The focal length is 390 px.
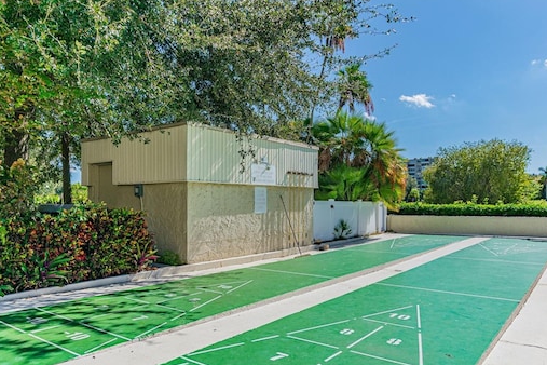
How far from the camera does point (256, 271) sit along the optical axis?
944cm

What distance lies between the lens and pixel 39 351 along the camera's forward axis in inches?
162

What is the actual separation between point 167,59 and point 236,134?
2645 millimetres

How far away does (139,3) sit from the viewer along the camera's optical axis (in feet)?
22.9

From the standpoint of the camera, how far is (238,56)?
27.4 feet

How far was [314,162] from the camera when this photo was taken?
45.9ft

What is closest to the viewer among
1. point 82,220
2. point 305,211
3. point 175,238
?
point 82,220

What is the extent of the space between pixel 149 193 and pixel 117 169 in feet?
4.63

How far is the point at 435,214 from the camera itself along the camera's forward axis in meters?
21.2

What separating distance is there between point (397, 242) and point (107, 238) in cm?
1230

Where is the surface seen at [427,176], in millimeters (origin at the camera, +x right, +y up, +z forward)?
(11410, 417, 28852)

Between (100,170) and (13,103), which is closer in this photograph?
(13,103)

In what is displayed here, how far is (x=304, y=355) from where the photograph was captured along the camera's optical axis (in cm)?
411

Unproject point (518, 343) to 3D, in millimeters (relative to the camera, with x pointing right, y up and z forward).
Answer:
(2937, -1938, 4619)

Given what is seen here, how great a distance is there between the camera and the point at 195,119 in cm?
914

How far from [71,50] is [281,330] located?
4940 millimetres

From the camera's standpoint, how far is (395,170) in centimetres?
1752

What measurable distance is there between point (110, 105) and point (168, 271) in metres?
3.97

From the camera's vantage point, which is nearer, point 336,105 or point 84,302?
point 84,302

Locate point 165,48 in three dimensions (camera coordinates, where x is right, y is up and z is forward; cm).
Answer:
(-236, 293, 851)

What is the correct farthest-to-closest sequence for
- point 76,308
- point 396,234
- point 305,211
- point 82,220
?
point 396,234, point 305,211, point 82,220, point 76,308

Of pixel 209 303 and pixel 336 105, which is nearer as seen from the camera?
pixel 209 303

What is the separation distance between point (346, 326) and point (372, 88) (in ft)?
63.4
